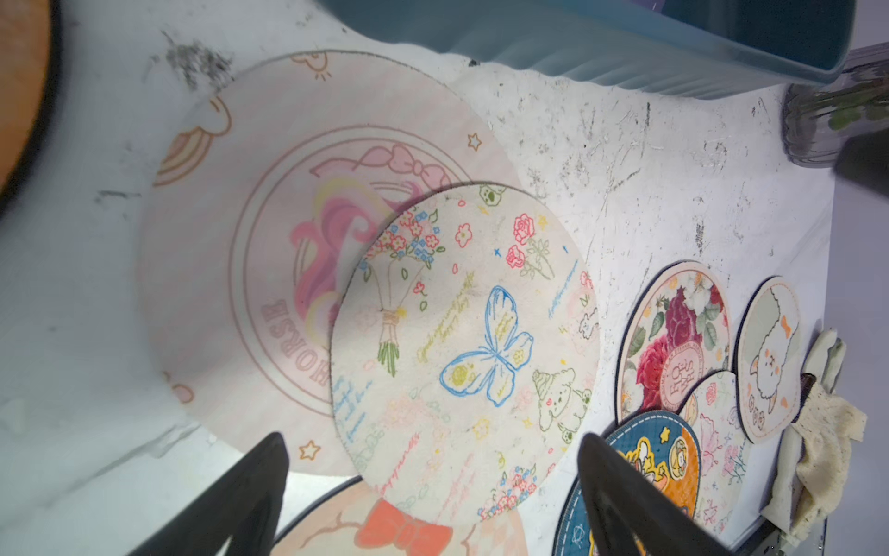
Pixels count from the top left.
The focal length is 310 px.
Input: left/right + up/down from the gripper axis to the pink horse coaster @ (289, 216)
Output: 6.2cm left, 5.0cm up
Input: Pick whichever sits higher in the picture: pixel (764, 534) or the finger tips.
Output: the finger tips
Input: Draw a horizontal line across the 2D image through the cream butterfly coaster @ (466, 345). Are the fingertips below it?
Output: yes
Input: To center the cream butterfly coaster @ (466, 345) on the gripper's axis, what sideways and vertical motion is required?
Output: 1.4cm right, 2.2cm down
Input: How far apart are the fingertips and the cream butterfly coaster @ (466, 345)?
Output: 7.8cm
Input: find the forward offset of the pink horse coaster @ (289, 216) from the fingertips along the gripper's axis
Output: 6.2cm
